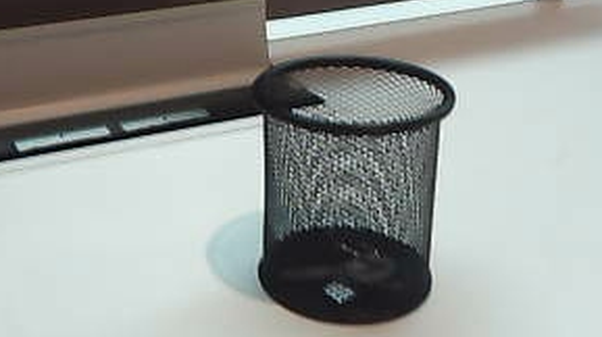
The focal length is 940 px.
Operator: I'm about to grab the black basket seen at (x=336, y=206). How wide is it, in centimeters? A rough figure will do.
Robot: I'd estimate 7 cm.
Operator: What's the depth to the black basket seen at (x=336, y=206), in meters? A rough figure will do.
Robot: Looks like 0.41 m.
